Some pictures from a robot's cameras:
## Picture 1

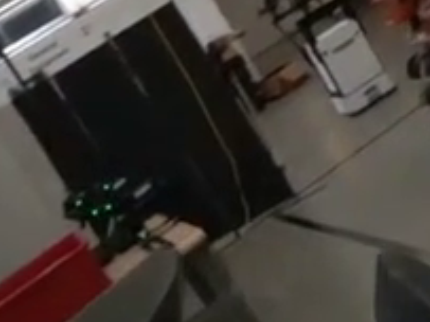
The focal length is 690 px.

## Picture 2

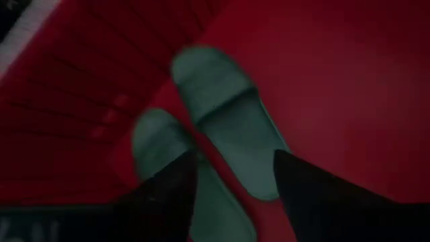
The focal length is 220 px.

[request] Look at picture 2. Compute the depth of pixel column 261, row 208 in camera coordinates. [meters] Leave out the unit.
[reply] 0.27
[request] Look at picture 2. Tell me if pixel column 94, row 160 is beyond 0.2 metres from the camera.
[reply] Yes
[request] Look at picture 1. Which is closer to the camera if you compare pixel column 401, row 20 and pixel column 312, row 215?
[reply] pixel column 401, row 20
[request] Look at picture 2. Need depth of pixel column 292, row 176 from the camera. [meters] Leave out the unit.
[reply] 0.08
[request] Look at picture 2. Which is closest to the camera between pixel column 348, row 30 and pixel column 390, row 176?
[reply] pixel column 390, row 176
